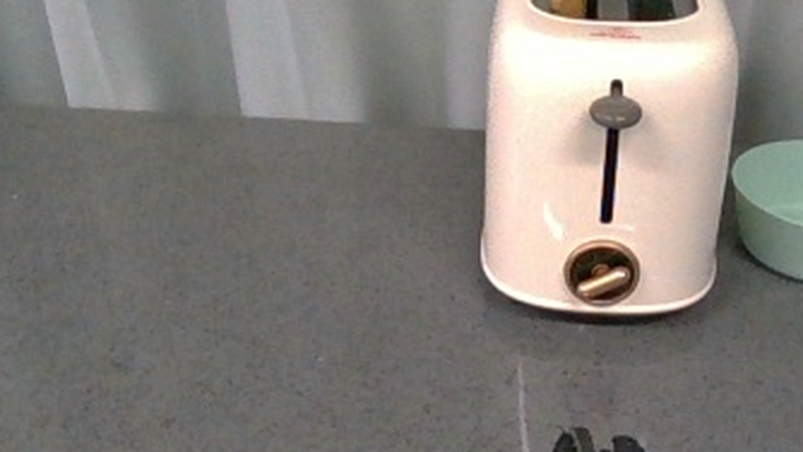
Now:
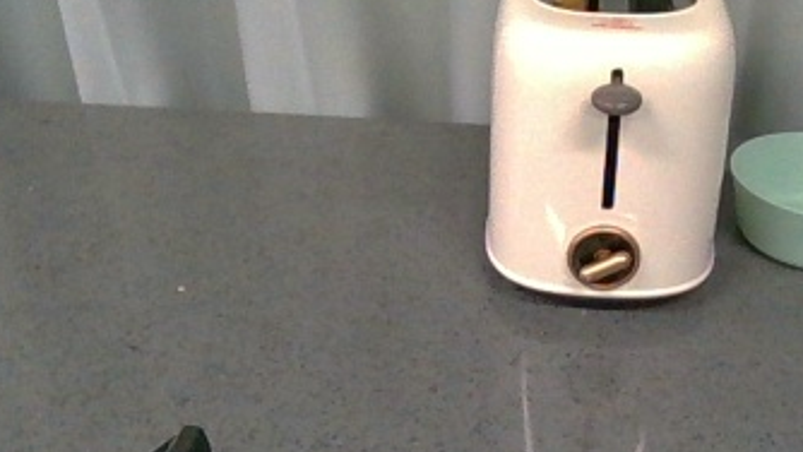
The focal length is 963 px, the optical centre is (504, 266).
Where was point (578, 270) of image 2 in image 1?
[575, 285]
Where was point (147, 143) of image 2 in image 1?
[136, 148]
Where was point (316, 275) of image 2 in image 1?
[306, 288]
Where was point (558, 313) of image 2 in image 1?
[556, 329]
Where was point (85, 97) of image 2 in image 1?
[72, 100]
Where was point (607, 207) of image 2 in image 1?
[605, 222]
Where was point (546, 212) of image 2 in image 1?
[543, 226]
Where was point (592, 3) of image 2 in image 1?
[591, 9]
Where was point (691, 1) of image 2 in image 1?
[692, 8]
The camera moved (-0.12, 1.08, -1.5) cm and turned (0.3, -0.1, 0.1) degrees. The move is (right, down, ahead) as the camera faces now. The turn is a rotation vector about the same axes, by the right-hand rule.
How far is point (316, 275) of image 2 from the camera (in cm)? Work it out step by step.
Same point in image 1: (306, 288)
Lens distortion: small
Without the rotation = (306, 288) rotated by (-0.3, 0.1, -0.1) degrees = (308, 293)
Shift in y = 293 - 275 = 18 px
Pixels from centre = 293 - 266 = 27 px
Depth = (focal length * move down - pixels from centre * move ahead) / shift = (963 * 1.08 - 27 * (-1.5)) / 18 = (1040.04 - (-40.5)) / 18 = 1080.54 / 18 = 60.0 cm
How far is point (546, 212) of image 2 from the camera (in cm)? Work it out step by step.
Same point in image 1: (543, 226)
Lens distortion: small
Without the rotation = (543, 226) rotated by (-0.3, 0.1, -0.1) degrees = (545, 231)
Shift in y = 231 - 212 = 19 px
Pixels from centre = 231 - 266 = -35 px
Depth = (focal length * move down - pixels from centre * move ahead) / shift = (963 * 1.08 - (-35) * (-1.5)) / 19 = (1040.04 - 52.5) / 19 = 987.54 / 19 = 52.0 cm
